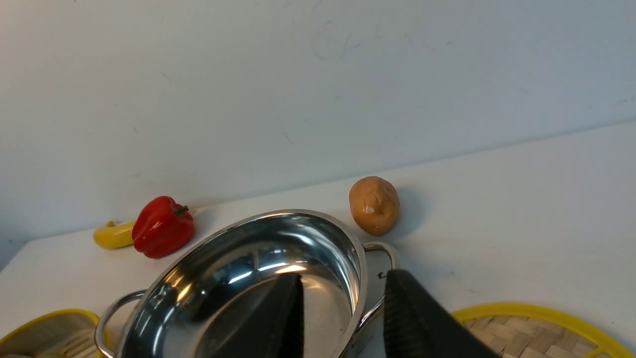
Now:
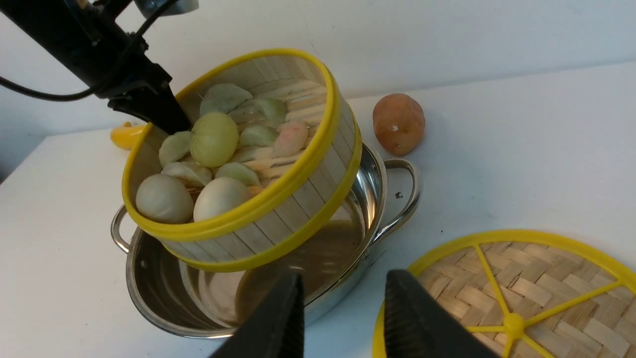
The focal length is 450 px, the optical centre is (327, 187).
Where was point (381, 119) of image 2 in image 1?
[357, 202]
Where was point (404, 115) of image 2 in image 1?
[378, 197]
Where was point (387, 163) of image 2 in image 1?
[366, 246]
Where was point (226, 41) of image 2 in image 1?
[206, 139]
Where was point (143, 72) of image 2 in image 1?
moved
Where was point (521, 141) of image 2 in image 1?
[491, 215]
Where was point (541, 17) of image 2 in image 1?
[494, 99]
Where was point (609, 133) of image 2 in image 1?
[571, 201]
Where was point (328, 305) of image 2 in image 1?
out of view
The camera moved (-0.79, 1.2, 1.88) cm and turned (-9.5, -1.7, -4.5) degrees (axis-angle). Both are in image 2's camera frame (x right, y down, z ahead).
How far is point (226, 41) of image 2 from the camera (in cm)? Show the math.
In image 1: (206, 139)
Lens distortion: small
With the camera's turn undone = (206, 139) rotated by (9.5, 1.7, 4.5) degrees = (224, 53)
Shift in y = 53 - 41 = 12 px
Pixels from centre = 53 - 187 = -134 px
Depth = (focal length * move down - pixels from centre * move ahead) / shift = (450 * 1.2 - (-134) * 1.88) / 12 = (540 - (-251.92)) / 12 = 791.92 / 12 = 66.0 cm
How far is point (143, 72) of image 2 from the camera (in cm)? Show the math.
In image 1: it moved, so can't triangulate
Estimated depth: about 38.2 cm
